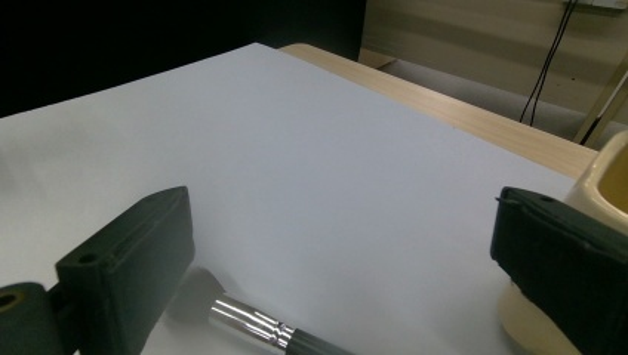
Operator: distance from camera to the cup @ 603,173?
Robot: About 5 in
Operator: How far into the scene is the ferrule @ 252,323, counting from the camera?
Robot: About 7 in
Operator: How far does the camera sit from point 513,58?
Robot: About 48 in
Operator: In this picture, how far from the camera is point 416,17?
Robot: About 56 in
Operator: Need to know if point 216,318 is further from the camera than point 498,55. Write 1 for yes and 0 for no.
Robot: 0
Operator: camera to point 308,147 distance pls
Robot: About 13 in
